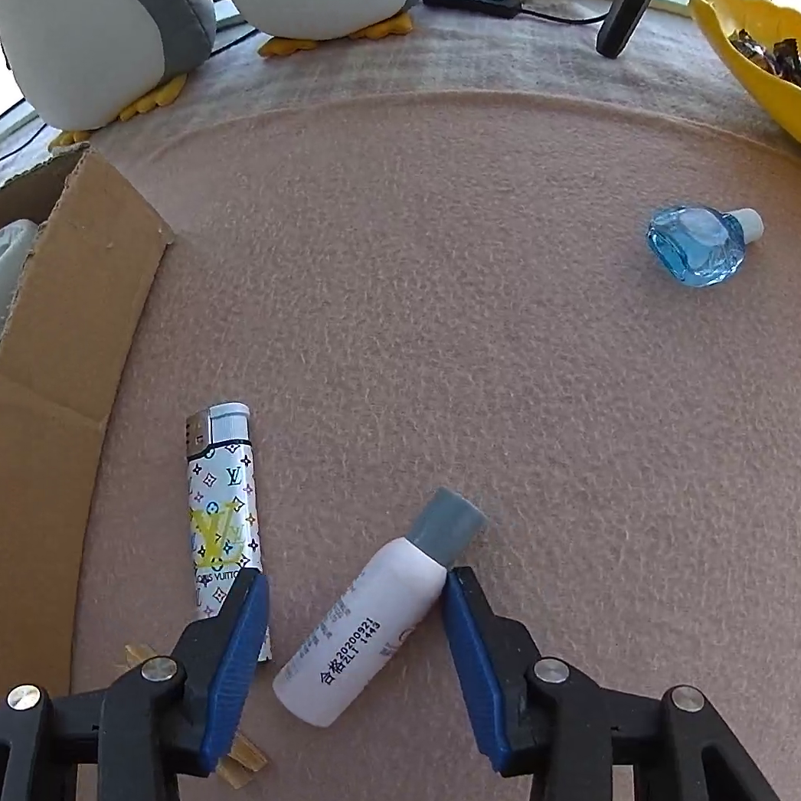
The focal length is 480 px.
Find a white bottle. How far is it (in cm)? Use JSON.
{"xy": [364, 626], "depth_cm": 11.0}
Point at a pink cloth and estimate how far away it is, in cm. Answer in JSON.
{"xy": [544, 401], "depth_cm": 13.0}
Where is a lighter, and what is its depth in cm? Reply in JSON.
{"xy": [220, 511], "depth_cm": 13.8}
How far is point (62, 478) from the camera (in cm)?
14.7
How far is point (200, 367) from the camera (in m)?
0.167
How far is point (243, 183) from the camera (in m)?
0.191
